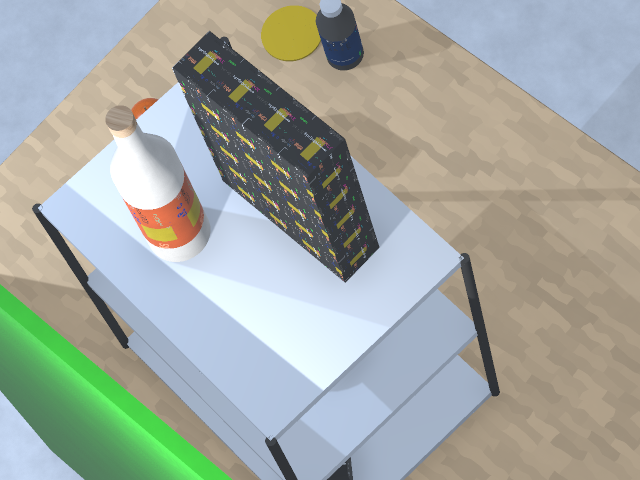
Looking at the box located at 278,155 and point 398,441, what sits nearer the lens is the box located at 278,155.
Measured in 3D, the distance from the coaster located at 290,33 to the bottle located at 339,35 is 15 cm.
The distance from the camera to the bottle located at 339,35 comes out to 305 cm.
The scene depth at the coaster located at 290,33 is 318 cm.
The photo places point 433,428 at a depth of 289 cm.
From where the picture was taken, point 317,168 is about 225 cm away.
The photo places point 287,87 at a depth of 315 cm.
